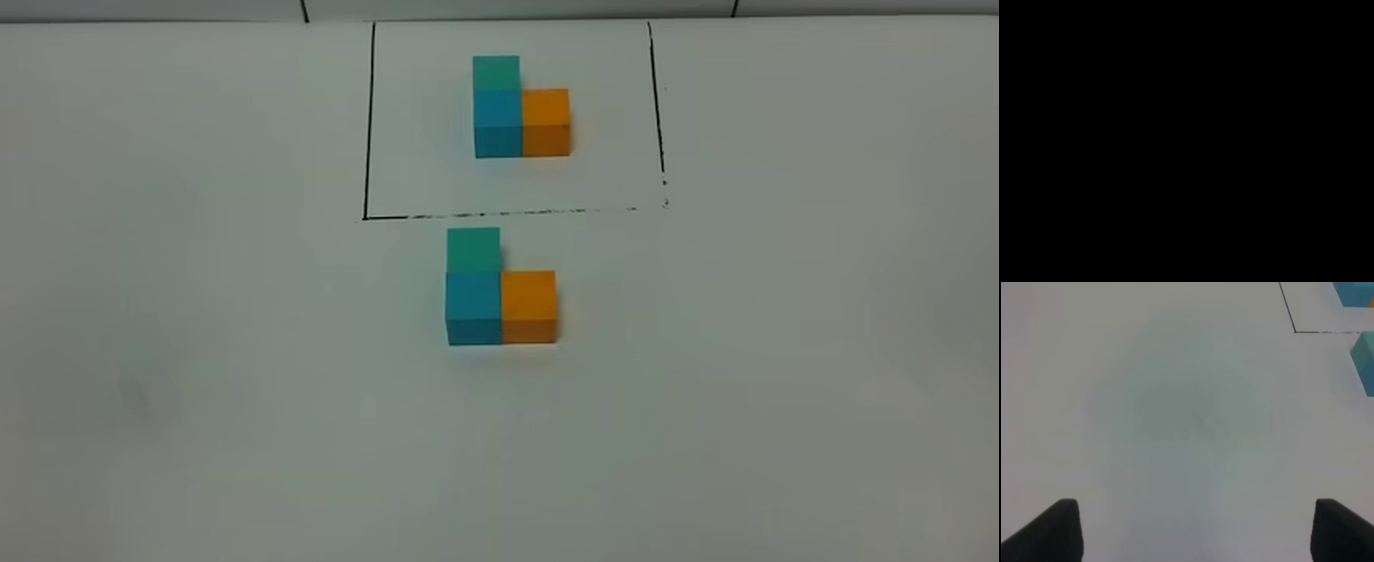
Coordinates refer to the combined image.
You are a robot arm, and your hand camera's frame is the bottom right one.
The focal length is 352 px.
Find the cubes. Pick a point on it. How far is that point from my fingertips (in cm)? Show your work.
Where the fingertips would meet: at (1200, 510), depth ≈ 12.4 cm
Cubes: at (1365, 361), depth ≈ 47.6 cm
Forward = object depth - fingertip depth = 47.6 - 12.4 = 35.2 cm
Right of the fingertips ≈ 23.0 cm
Down from the fingertips ≈ -11.4 cm
Distance = √(forward² + right² + down²) = √(35.2² + 23.0² + (-11.4)²) = 43.6 cm
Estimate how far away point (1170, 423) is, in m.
0.42
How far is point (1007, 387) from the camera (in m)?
0.43
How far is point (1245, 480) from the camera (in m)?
0.38
